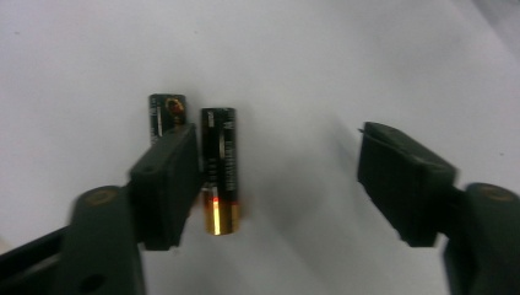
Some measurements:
Range to the small battery at (218,138) in inches? No need to be exact. Tell me briefly.
Answer: Somewhere near 4in.
Does the small battery at (218,138) measure less than 0.9in from side to side? Yes or no?
Answer: yes
What's the end-to-end length of the small battery at (218,138) in inches? No need to be exact. Answer in a sentence.
Answer: It's about 2in long.
